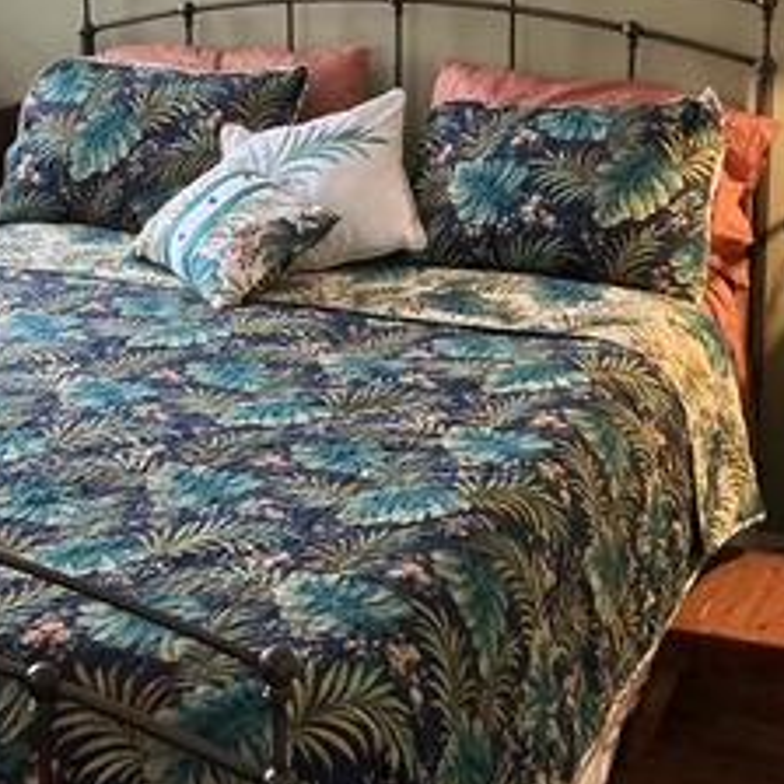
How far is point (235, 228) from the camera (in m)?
3.391
